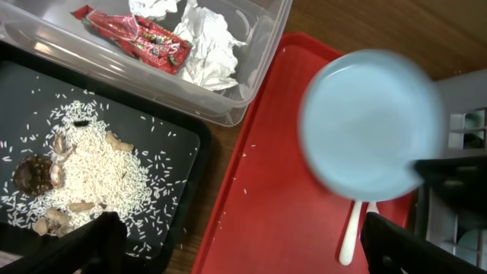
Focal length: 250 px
1. What distance is the black tray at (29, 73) from the robot's fingertips (centimetres)? Roughly is fine. Number only.
33
2. What's the spacing between the jaw tips and the light blue plate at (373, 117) (centimetres)? Roughly is fine. Number only.
31
3. Give the two-axis move, ignoring depth, that centers the gripper on the red wrapper. Give it in centimetres. Roughly is fine.
12 left, then 5 up
4. How far back from the lens is the red wrapper (centimetres)? Roughly is fine. Number only.
30
